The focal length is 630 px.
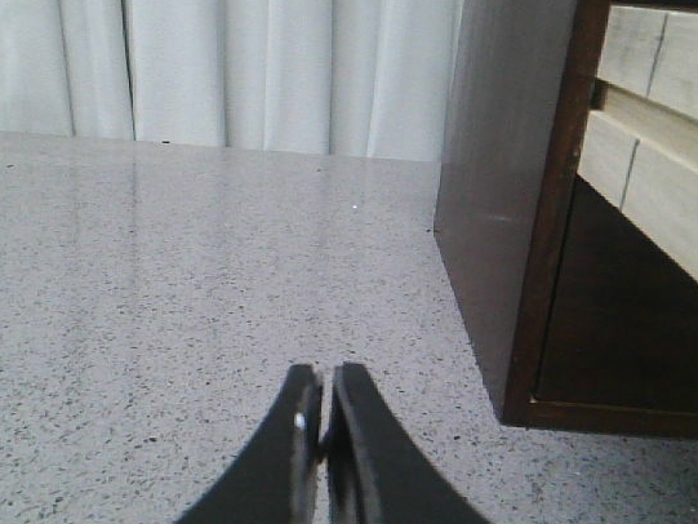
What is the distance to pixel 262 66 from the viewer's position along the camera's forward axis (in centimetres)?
70.8

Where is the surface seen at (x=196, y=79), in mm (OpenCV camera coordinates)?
(-172, -206, 705)

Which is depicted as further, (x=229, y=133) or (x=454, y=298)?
(x=229, y=133)

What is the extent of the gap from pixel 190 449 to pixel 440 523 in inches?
8.16

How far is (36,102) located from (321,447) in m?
0.748

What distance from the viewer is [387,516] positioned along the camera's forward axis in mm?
71

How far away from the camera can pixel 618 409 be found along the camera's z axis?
28.4cm

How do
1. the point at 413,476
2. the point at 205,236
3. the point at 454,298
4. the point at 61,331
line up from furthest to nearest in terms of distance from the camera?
the point at 205,236 → the point at 454,298 → the point at 61,331 → the point at 413,476

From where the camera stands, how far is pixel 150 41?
27.10 inches

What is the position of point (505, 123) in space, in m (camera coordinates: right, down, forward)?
(0.077, -0.068, 0.313)

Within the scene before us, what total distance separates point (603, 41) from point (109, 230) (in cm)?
36.7

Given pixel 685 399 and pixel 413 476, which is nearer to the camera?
pixel 413 476

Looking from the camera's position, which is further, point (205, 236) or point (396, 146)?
point (396, 146)

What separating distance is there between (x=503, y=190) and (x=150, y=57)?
0.527m

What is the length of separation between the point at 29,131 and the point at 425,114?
46.3 cm

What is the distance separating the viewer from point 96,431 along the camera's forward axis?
26.3cm

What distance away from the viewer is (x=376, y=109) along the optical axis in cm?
72.4

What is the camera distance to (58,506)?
0.226 metres

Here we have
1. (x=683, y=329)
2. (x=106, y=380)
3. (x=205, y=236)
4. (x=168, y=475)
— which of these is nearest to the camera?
(x=168, y=475)

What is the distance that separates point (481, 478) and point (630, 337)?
0.084 metres

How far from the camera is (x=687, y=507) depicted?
9.91 inches

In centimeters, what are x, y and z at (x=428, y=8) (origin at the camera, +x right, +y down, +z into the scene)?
(8.6, -27.4, 68.0)

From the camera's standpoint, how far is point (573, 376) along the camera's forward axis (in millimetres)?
278
